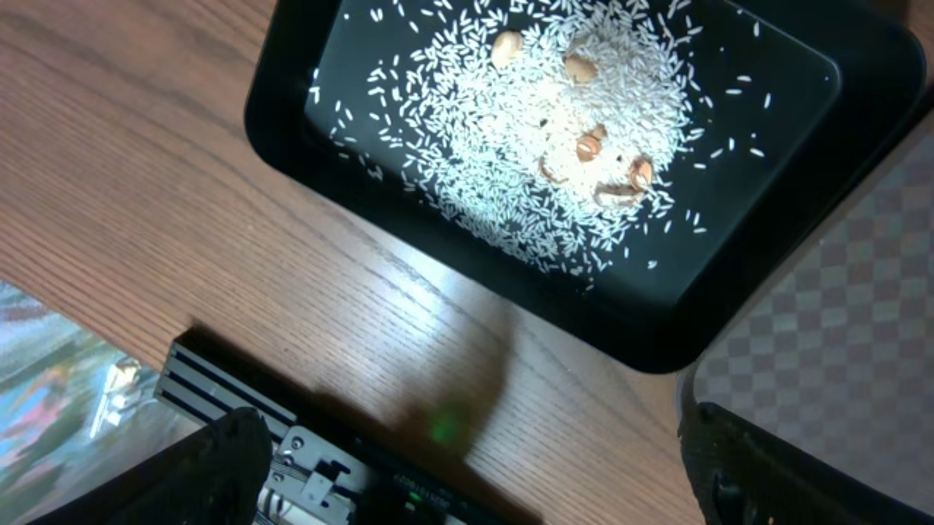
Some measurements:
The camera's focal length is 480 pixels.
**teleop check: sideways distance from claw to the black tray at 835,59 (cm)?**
Looks like 17.3 cm to the right.

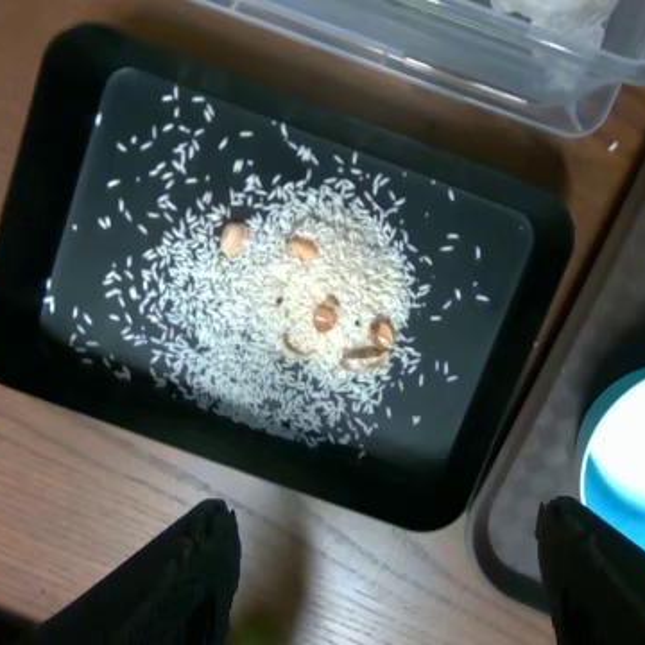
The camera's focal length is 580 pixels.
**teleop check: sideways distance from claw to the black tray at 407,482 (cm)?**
Looks like 1.5 cm to the right.

